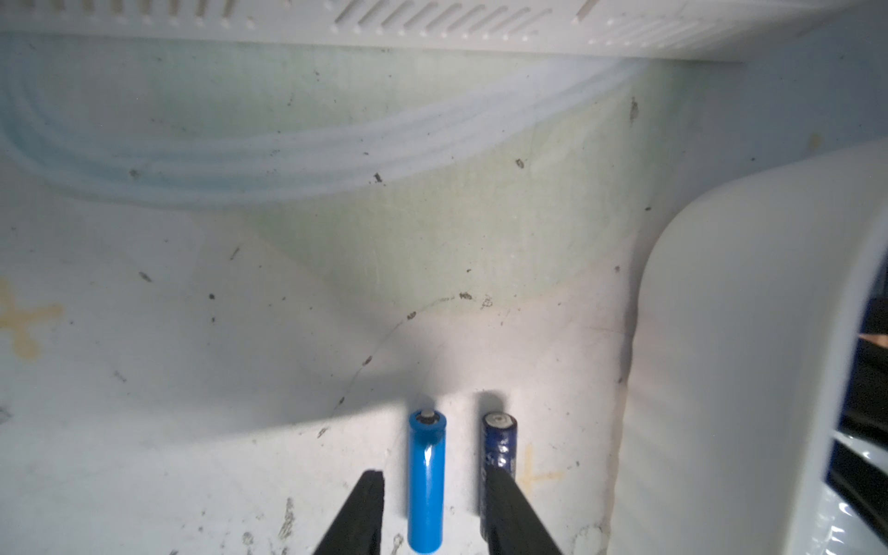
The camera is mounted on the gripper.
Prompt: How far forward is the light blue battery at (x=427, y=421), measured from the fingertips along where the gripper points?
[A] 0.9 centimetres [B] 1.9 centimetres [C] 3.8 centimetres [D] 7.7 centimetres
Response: B

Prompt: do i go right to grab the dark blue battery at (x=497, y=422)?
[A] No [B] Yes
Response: B

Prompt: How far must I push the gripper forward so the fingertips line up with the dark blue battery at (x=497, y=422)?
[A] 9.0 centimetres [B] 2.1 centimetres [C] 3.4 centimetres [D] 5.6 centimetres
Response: B

